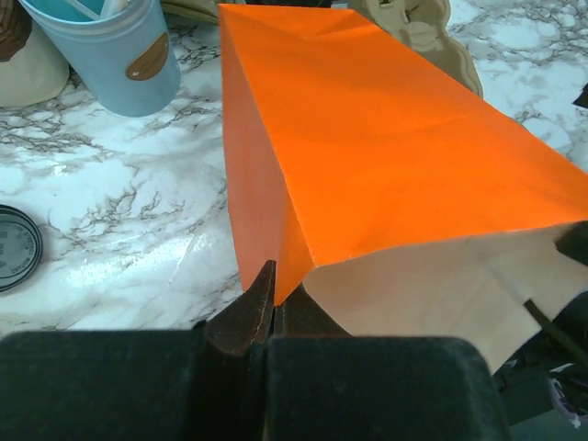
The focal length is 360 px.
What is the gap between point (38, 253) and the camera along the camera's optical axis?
0.375 meters

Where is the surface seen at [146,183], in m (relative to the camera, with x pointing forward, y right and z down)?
(0.412, -0.172, -0.048)

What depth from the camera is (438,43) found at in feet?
1.355

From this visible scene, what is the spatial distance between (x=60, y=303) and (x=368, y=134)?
1.262ft

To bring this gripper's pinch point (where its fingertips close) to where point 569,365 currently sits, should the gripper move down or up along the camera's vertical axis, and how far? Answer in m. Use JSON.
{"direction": "down", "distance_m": 0.156}

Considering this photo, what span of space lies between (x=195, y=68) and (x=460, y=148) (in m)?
0.392

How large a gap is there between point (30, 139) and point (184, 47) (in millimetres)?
207

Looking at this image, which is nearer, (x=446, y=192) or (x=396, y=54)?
(x=446, y=192)

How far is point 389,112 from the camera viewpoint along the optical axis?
0.522 ft

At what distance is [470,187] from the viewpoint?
122 millimetres

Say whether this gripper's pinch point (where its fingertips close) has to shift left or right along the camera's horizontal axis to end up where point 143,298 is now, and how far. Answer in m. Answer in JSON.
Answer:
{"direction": "left", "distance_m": 0.161}

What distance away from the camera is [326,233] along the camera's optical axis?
103 mm

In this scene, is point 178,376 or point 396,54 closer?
point 178,376

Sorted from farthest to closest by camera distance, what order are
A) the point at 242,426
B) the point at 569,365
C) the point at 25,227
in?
the point at 569,365 → the point at 25,227 → the point at 242,426

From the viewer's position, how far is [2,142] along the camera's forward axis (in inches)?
15.52

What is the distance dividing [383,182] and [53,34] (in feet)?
1.034

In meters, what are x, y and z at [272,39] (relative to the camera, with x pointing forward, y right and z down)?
(0.221, -0.015, -0.114)

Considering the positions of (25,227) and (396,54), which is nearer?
(396,54)

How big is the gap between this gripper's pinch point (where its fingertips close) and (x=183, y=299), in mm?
284

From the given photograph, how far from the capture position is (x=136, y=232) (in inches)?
15.81

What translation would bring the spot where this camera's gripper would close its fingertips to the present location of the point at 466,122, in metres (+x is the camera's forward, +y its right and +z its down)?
(0.008, 0.081, -0.064)

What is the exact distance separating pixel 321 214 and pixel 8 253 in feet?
1.338

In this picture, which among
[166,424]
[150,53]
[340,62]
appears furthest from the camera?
[150,53]

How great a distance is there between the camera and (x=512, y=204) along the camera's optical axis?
11.7 centimetres

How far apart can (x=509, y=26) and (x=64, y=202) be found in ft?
2.122

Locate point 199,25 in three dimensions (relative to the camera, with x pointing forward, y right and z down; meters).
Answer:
(0.452, -0.123, -0.253)

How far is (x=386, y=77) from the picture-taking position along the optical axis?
0.619 ft
